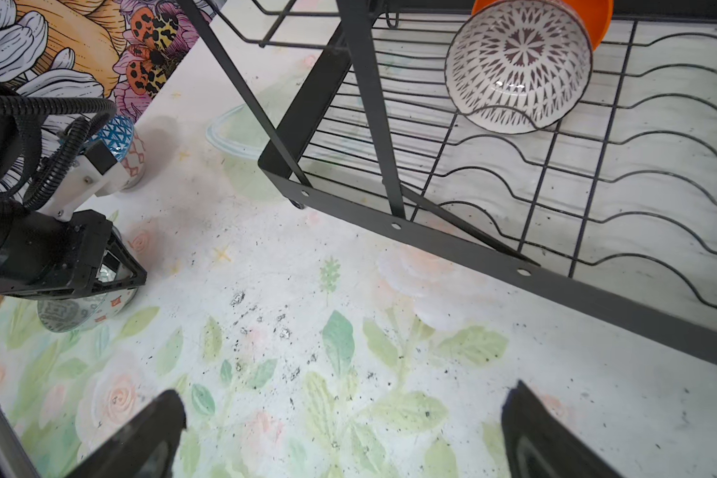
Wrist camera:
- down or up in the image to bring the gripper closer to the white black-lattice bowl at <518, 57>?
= up
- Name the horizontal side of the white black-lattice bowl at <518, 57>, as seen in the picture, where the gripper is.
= left
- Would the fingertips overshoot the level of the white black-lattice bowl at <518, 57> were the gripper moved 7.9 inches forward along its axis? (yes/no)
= no
